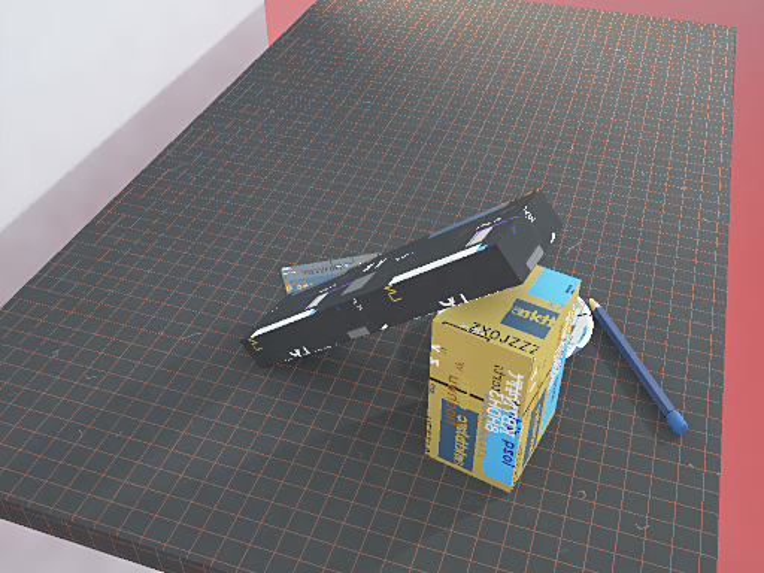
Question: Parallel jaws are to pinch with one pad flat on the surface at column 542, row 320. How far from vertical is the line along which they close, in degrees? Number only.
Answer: 0

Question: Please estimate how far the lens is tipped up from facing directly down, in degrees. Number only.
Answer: 50

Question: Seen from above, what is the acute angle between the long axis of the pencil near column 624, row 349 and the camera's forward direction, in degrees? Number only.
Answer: 15

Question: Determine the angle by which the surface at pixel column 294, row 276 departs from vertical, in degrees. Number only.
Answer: 90

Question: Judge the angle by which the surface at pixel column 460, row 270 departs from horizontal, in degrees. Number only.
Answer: 90

